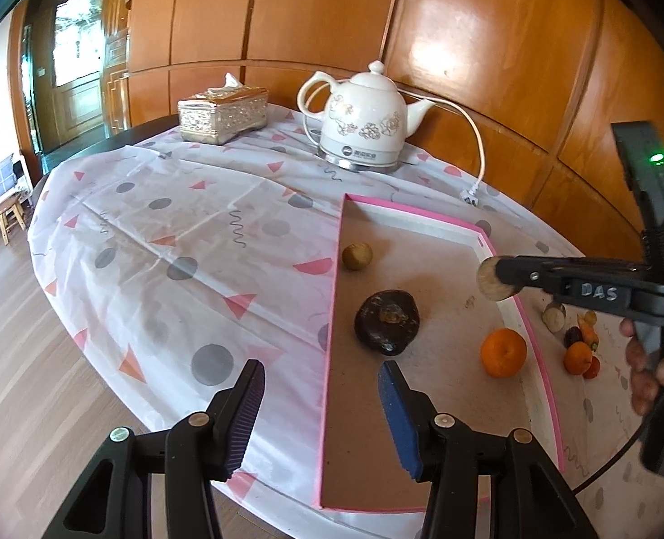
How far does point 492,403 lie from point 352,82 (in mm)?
476

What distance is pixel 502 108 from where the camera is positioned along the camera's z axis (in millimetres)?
391

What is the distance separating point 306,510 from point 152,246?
27.0cm

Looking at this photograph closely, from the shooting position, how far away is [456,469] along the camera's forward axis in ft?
0.167

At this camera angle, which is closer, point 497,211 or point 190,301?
point 190,301

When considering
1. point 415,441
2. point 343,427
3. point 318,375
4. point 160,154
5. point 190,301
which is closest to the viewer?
point 415,441

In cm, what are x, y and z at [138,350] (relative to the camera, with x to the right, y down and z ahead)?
(-15.1, 6.0, 17.1)

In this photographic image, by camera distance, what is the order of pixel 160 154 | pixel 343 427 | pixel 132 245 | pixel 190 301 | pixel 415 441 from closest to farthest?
pixel 415 441 → pixel 343 427 → pixel 190 301 → pixel 132 245 → pixel 160 154

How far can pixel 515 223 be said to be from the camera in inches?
17.32

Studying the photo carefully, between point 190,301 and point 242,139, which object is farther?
point 242,139

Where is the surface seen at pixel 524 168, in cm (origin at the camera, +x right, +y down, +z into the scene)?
(38.8, -21.3, 43.3)

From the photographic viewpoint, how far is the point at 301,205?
33.2cm

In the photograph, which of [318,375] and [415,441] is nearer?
[415,441]

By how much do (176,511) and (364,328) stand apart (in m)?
0.166

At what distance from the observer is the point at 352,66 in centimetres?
48.7

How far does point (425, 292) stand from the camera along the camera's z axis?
0.255 meters

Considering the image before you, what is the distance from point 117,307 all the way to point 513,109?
66.3 cm

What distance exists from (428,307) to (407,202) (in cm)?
17.8

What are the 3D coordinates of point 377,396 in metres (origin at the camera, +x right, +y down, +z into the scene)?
(0.031, 0.085, 0.171)

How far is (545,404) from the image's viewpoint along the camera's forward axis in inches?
6.16

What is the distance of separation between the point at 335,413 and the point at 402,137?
0.437m

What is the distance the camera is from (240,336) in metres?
0.189

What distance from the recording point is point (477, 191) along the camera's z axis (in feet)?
1.594
